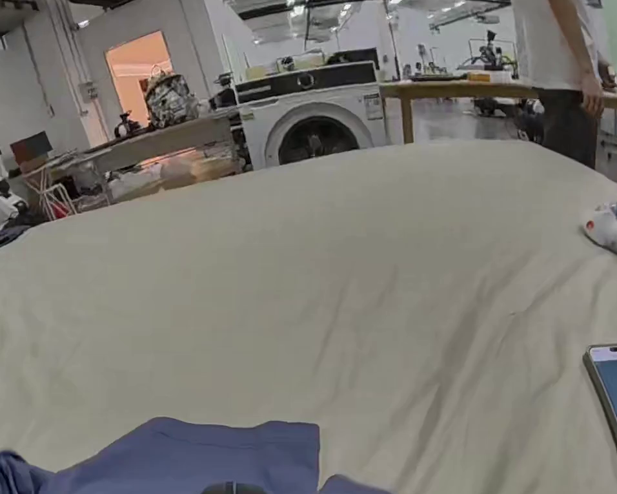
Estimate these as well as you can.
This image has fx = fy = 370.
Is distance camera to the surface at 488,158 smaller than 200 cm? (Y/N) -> Y
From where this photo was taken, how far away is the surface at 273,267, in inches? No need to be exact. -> Its depth is about 19 in.
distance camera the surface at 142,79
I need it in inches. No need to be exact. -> The camera is 234 in from the surface at 142,79.
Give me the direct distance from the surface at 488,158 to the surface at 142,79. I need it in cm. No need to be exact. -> It's about 673 cm.
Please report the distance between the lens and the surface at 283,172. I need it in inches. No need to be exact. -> The camera is 40 in from the surface at 283,172.
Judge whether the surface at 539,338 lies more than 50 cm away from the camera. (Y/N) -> N
